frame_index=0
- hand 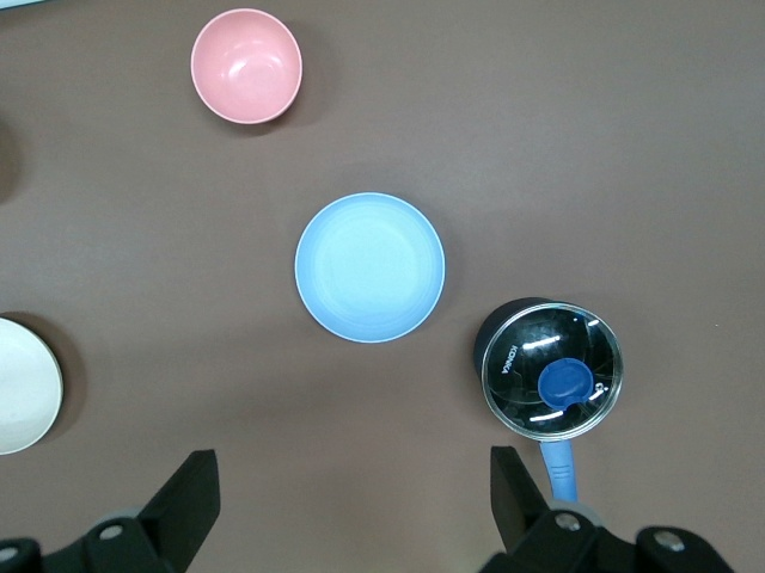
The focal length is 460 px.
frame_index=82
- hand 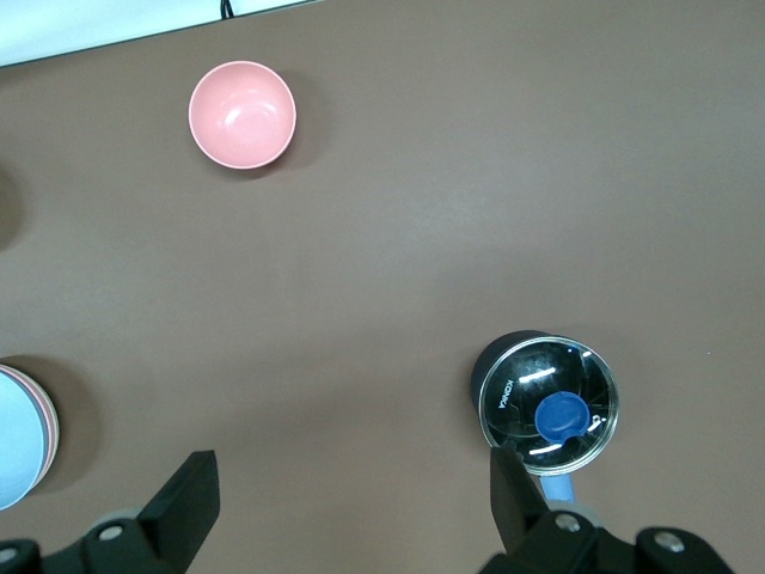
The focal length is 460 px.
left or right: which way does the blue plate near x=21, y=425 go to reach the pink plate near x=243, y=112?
right
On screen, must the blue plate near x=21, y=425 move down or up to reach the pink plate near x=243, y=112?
up
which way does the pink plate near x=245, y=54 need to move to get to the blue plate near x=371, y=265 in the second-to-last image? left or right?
right
